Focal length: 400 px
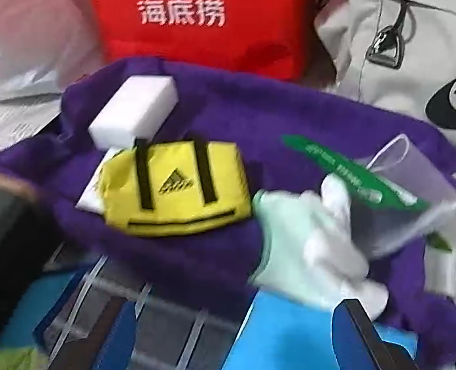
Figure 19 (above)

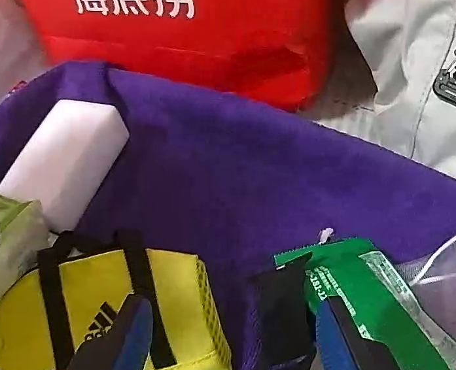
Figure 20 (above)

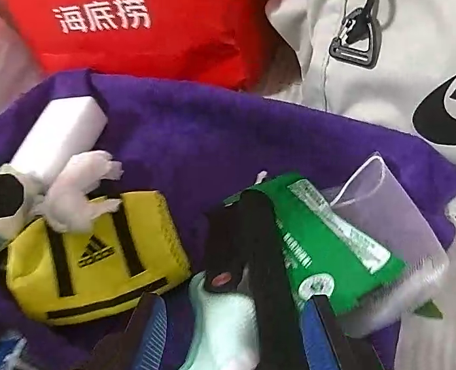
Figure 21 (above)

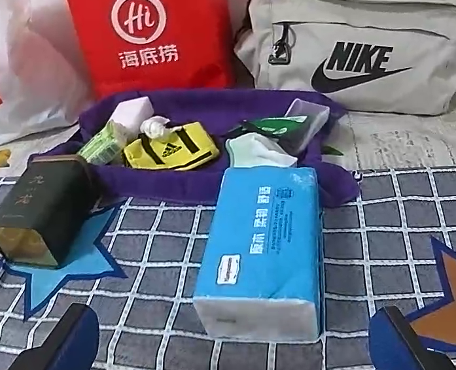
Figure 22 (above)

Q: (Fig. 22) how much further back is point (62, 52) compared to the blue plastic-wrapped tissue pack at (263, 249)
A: Roughly 0.404 meters
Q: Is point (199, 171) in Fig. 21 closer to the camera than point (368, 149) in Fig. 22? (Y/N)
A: Y
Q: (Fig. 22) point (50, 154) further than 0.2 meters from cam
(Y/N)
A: Y
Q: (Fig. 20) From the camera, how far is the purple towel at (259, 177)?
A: Roughly 0.236 meters
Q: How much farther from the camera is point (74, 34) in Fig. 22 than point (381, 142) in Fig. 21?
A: 0.440 meters
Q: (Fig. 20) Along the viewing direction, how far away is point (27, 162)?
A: Roughly 0.223 meters
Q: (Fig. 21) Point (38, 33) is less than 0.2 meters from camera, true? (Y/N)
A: N
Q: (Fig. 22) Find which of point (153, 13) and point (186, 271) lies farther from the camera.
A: Point (153, 13)
